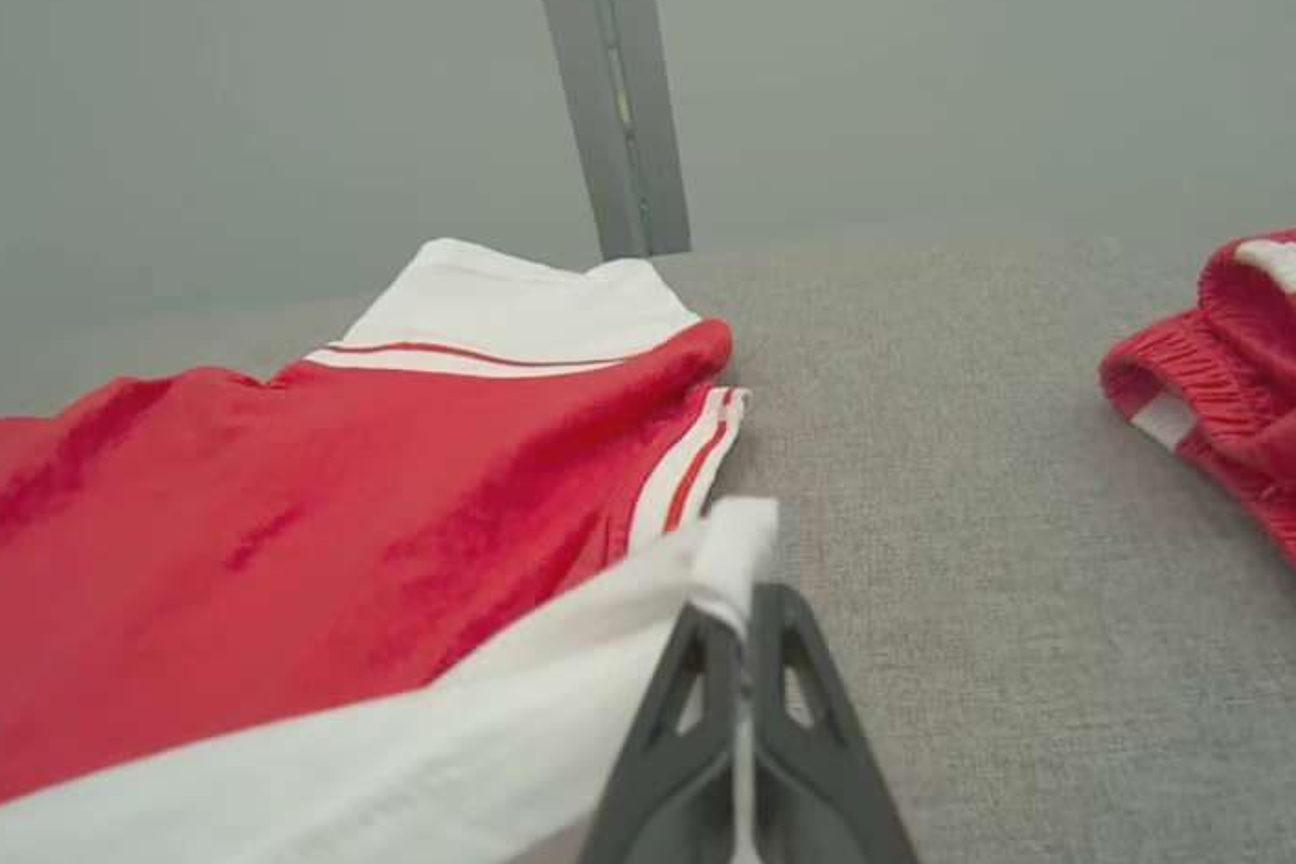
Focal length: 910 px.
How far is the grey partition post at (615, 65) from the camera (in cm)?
66.3
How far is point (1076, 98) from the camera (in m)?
0.66
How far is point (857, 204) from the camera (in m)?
0.72
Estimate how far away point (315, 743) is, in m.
0.11
